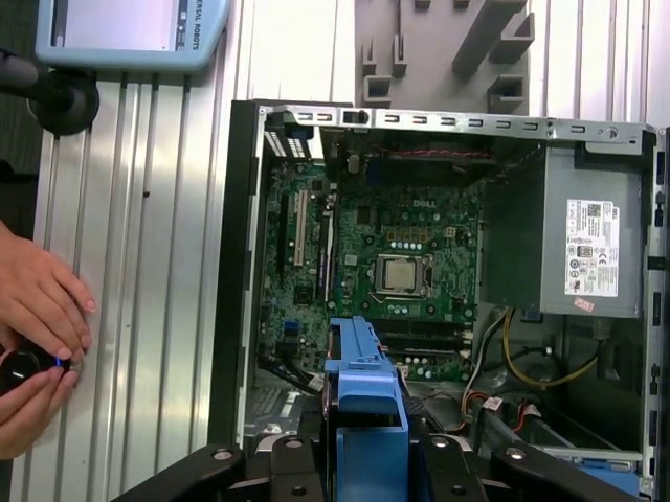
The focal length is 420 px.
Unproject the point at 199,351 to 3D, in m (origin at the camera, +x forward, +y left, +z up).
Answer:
(0.500, 0.162, -0.115)

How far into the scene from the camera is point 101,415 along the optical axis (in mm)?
498

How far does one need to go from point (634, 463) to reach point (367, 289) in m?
0.282

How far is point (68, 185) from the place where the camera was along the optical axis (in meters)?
0.512

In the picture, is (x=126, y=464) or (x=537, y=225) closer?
(x=537, y=225)

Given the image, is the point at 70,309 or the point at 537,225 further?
the point at 70,309

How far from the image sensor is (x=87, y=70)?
51.0cm

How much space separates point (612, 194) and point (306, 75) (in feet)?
1.177

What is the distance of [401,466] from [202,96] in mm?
507

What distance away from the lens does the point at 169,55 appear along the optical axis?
0.477 metres

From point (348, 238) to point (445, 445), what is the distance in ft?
1.241

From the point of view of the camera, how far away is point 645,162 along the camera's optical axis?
0.331 m

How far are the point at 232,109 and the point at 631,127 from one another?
318 mm

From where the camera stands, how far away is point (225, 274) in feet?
1.068

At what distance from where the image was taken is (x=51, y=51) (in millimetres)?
488

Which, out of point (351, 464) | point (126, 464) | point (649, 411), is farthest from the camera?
point (126, 464)

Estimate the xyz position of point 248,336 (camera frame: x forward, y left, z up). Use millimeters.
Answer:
(329, 67, -63)

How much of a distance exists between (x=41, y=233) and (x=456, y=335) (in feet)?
1.698

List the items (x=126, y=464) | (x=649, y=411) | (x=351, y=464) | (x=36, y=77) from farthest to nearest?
(x=126, y=464) → (x=36, y=77) → (x=649, y=411) → (x=351, y=464)

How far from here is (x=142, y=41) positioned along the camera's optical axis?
48.5cm

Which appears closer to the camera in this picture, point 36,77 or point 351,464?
point 351,464

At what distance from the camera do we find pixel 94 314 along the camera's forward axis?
50.4cm

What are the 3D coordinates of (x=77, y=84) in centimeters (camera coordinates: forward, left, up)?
(50.8, 31.6, 21.4)
